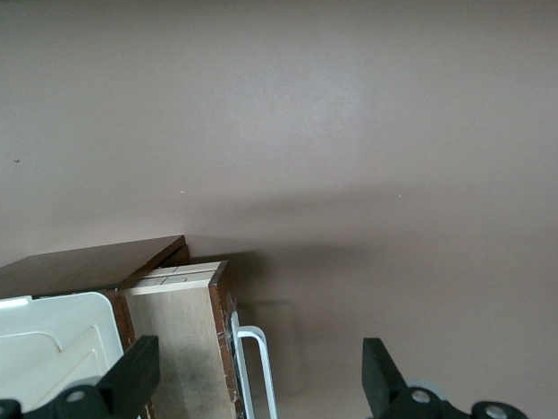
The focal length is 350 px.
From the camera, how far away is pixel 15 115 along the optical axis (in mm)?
529

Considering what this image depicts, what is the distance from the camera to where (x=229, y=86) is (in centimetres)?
50.0

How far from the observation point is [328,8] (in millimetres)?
473

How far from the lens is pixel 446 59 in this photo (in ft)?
1.559

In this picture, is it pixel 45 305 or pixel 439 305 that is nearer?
pixel 45 305

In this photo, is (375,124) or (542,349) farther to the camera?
(542,349)

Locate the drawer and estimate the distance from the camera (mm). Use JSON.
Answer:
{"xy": [178, 338], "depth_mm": 381}

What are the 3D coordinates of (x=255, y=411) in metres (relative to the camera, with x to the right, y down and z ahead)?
(-0.042, 0.358, 0.607)

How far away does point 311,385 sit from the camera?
0.588 metres

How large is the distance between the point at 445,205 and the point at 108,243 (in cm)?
53.1

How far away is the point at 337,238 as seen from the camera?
53.5 cm

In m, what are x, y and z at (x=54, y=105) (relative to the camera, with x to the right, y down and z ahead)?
(-0.336, -0.155, 0.522)

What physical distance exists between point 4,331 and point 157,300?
129 millimetres

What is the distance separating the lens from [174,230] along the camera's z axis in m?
0.550

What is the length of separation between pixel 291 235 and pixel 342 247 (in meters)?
0.081

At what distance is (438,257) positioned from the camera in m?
0.529

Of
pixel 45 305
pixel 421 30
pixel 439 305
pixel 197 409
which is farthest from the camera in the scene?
pixel 439 305

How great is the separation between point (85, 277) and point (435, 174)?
47.9 centimetres
